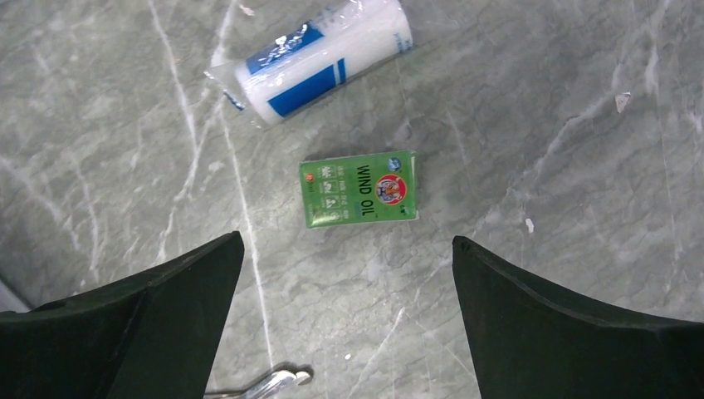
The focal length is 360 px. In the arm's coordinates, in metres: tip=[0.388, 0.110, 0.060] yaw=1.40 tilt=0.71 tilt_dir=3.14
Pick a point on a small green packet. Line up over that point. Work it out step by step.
Small green packet: pixel (358, 189)
Going straight down, the gripper lands at: (357, 223)
Gap right in the image ≈ 0.001 m
Gap up in the image ≈ 0.017 m
Image right, in the arm's axes = (cos(yaw), sin(yaw)) = (cos(1.40), sin(1.40)) = (0.170, 0.985)
Image up, in the arm's axes = (-sin(yaw), cos(yaw)) = (-0.985, 0.170)
Move = gap right · image right + gap up · image up = 0.001 · (0.170, 0.985) + 0.017 · (-0.985, 0.170) = (-0.017, 0.004) m
Target = tip + move = (0.388, 0.110) + (-0.017, 0.004) = (0.371, 0.114) m
Length of the move = √((-0.017)² + 0.004²) = 0.017 m
Already lined up (within 0.02 m)? 0.017 < 0.02, so yes
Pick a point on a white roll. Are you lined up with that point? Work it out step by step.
White roll: pixel (358, 33)
Going straight down, the gripper lands at: (357, 223)
Gap right in the image ≈ 0.002 m
Gap up in the image ≈ 0.087 m
Image right, in the arm's axes = (cos(yaw), sin(yaw)) = (cos(1.40), sin(1.40)) = (0.170, 0.985)
Image up, in the arm's axes = (-sin(yaw), cos(yaw)) = (-0.985, 0.170)
Move = gap right · image right + gap up · image up = 0.002 · (0.170, 0.985) + 0.087 · (-0.985, 0.170) = (-0.085, 0.017) m
Target = tip + move = (0.388, 0.110) + (-0.085, 0.017) = (0.303, 0.127) m
Length of the move = √((-0.085)² + 0.017²) = 0.087 m
Lined up (within 0.02 m)? 0.087 ≥ 0.02, so no
